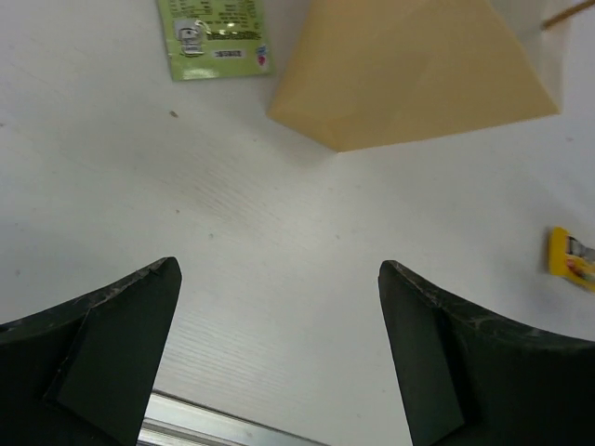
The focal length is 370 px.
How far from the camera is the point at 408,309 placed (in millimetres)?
113

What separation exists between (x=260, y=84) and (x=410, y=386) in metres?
0.286

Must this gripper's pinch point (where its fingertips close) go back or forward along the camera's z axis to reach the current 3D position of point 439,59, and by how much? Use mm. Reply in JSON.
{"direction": "forward", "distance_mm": 35}

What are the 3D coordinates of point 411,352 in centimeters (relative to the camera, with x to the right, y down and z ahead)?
(3.7, 3.8, 11.0)

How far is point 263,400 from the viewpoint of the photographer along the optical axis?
33.4 cm

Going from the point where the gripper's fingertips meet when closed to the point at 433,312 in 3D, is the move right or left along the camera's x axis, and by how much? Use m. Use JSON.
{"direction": "right", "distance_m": 0.042}

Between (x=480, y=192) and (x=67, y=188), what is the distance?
0.424m

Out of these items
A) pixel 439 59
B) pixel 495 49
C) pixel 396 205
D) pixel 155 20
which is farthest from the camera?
pixel 396 205

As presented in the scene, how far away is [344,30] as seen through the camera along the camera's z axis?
8.63 inches

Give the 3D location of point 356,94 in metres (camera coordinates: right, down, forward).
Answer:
(0.045, -0.090, 0.248)

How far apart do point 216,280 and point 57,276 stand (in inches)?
4.71

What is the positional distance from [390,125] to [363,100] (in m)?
0.029

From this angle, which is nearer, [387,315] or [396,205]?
[387,315]

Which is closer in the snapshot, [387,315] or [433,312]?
[433,312]

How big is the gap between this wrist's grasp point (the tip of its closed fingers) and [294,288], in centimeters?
19.9

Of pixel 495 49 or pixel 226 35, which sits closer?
pixel 495 49

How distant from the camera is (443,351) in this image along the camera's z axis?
86 millimetres

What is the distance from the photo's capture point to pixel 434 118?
0.228 meters

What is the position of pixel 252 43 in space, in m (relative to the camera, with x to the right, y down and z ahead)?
(-0.033, -0.161, 0.319)

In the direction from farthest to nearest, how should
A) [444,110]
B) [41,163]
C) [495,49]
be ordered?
1. [41,163]
2. [444,110]
3. [495,49]

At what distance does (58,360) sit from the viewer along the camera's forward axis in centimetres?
7.4

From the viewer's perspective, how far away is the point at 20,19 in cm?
25.8

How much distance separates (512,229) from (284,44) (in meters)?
0.354

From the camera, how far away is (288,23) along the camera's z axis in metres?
0.335

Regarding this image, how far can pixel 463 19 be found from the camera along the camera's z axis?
158mm

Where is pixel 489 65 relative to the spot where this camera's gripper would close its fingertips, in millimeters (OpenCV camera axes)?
(100, -93, 22)
